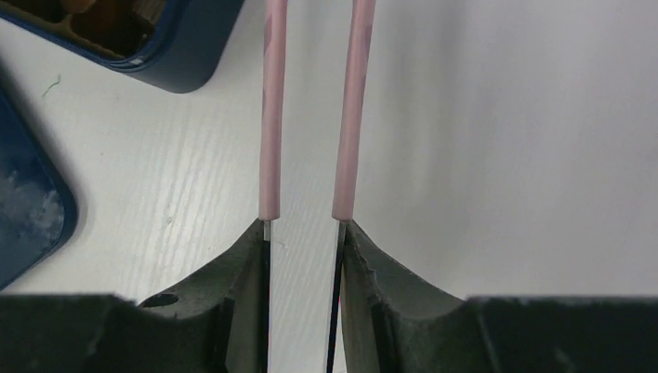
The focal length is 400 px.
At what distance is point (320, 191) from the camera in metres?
0.215

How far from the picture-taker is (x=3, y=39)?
0.226 m

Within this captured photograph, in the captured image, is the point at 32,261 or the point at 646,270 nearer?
the point at 646,270

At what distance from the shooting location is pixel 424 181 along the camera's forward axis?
21.0 centimetres

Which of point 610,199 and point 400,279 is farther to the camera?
point 610,199

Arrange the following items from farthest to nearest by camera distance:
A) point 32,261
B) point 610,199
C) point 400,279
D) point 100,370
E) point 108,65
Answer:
point 32,261, point 610,199, point 108,65, point 400,279, point 100,370

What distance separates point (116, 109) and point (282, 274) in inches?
5.26

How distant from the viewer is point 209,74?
213 millimetres

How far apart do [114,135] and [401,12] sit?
17.2 centimetres

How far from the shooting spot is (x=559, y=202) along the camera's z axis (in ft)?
0.675

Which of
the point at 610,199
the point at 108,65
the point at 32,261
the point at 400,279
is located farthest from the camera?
the point at 32,261

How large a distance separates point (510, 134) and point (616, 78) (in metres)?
0.056

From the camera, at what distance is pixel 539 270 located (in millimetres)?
208

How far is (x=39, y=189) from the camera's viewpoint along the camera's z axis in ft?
0.739

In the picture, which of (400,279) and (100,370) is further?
(400,279)

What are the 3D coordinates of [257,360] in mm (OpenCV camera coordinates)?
(-18, 43, 99)

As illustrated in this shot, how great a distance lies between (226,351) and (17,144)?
9.44 inches

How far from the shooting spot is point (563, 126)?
0.669 feet

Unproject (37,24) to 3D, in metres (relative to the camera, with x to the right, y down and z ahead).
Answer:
(-0.129, -0.071, 0.168)

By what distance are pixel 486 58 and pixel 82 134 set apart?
22.7 centimetres

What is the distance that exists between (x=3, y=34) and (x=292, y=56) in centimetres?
17.6

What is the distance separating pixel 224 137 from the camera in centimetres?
21.8

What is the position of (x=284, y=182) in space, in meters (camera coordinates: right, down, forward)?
(-0.024, -0.002, 0.216)
